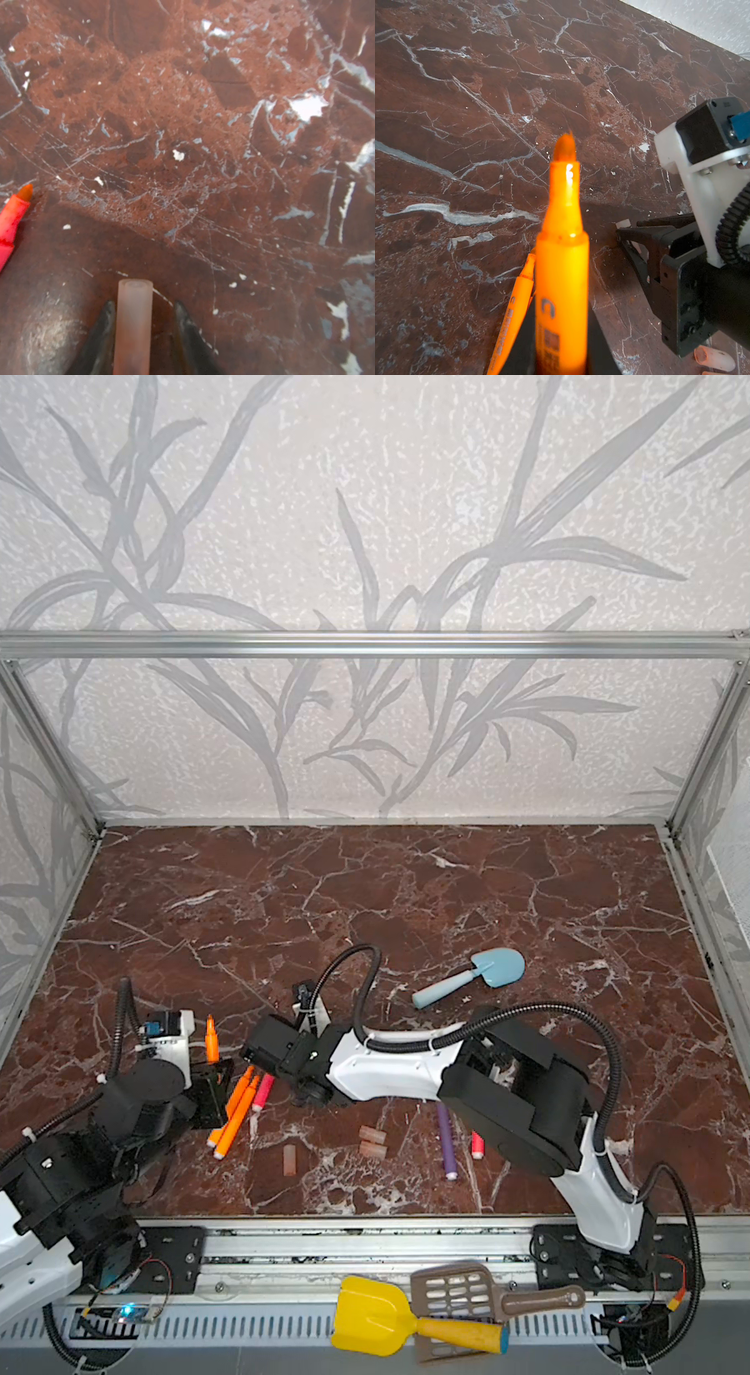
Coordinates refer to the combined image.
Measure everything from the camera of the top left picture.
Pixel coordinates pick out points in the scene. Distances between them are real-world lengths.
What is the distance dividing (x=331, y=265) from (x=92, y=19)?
174 millimetres

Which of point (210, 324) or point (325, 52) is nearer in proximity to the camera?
point (210, 324)

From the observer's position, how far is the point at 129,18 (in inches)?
4.46

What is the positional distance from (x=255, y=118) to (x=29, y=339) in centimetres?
15.0

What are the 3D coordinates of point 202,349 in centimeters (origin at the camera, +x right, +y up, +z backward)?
(0.4, -4.8, -6.9)

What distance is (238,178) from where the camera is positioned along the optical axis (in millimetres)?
118

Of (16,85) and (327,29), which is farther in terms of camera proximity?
(327,29)

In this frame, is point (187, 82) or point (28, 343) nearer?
point (28, 343)

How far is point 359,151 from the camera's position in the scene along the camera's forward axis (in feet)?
0.458

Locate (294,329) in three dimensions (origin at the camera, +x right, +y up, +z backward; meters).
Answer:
(0.049, -0.065, -0.116)

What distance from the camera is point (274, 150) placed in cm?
12.6

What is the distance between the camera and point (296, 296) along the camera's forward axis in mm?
118

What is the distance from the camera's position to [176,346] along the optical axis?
82mm

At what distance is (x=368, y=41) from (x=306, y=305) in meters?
0.146

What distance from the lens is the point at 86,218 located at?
9.4 centimetres

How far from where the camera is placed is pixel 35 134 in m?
0.092

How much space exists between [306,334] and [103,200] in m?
0.116
